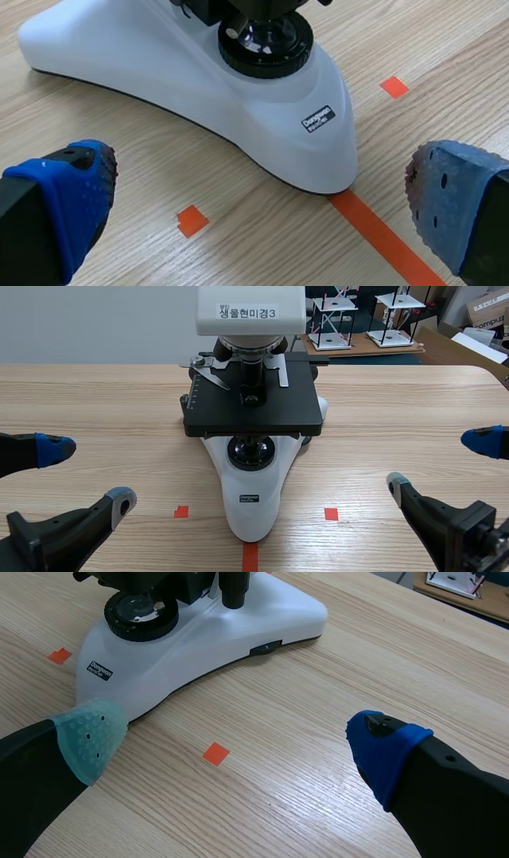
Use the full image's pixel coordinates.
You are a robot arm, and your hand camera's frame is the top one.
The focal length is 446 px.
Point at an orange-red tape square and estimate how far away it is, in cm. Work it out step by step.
Pixel: (191, 220)
Edge pixels: (178, 229), (201, 212)
Size in the image = sqrt((201 - 178)^2 + (229 - 212)^2) = 29 px
Real size ≈ 2.0 cm
Depth = focal length * real size / size in the image = 446 * 2.0 / 29 = 30.8 cm
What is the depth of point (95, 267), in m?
0.30
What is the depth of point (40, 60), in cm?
36.7
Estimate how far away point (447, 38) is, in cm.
42.2
